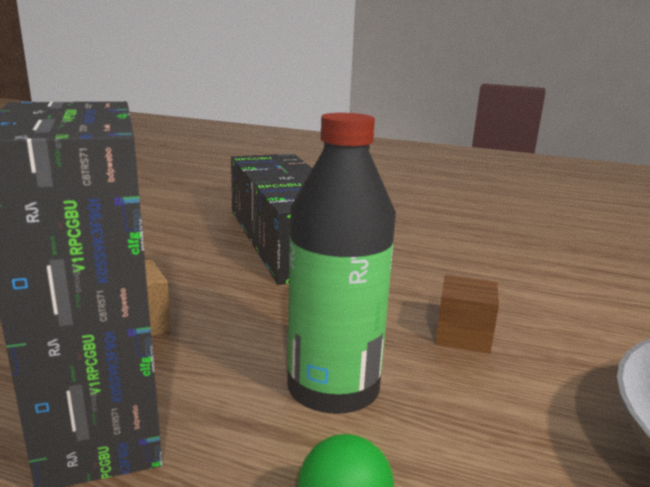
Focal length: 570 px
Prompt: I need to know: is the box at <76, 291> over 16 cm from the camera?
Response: Yes.

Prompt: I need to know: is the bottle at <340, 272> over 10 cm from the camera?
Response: Yes.

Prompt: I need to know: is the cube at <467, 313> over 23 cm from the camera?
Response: Yes.

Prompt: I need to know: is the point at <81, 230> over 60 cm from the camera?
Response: No.

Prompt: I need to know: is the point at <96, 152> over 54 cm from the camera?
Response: No.

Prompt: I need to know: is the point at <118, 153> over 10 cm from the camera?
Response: Yes.

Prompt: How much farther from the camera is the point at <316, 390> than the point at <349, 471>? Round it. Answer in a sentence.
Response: My estimate is 10 cm.

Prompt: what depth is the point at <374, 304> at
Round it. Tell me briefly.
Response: 33 cm from the camera.

